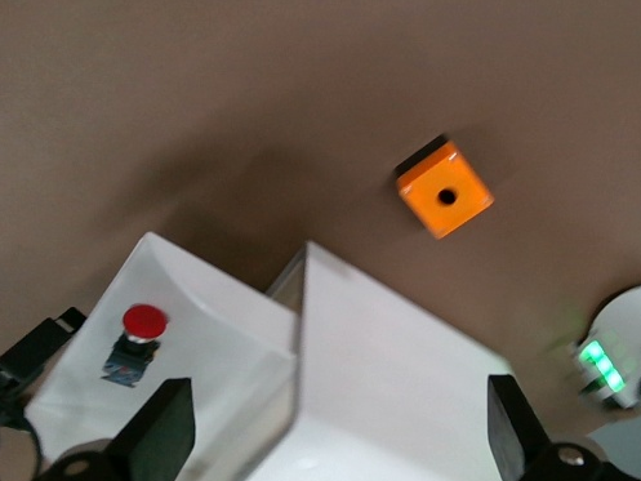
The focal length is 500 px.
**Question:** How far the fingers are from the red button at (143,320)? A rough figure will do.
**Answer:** 37 centimetres.

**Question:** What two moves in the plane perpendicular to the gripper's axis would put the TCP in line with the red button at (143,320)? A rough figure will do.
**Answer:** Left by 20 centimetres and down by 8 centimetres.

